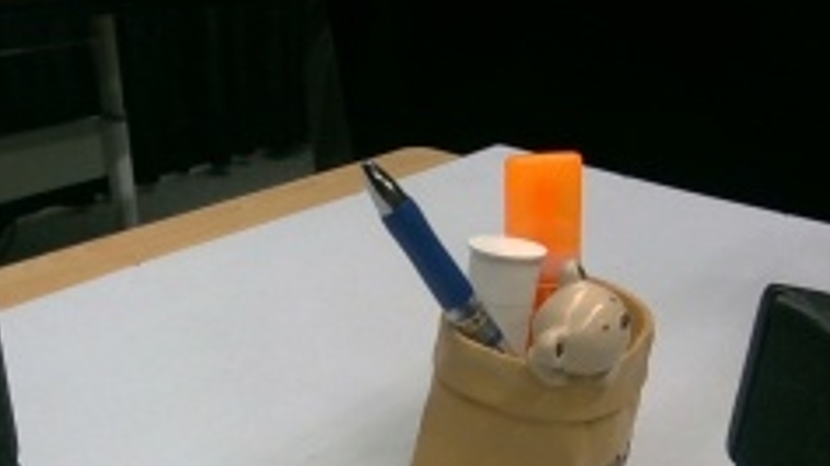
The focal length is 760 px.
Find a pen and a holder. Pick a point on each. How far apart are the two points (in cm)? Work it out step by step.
Pen: pixel (422, 254), depth ≈ 23.4 cm
Holder: pixel (520, 439), depth ≈ 24.2 cm
Difference across the image ≈ 6.7 cm
Depth difference = 24.2 - 23.4 = 0.8 cm
Distance = √(difference across the image² + depth difference²) = √(6.7² + 0.8²) = 6.7 cm
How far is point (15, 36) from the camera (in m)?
1.982
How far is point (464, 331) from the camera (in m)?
0.248
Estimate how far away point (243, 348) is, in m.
0.392
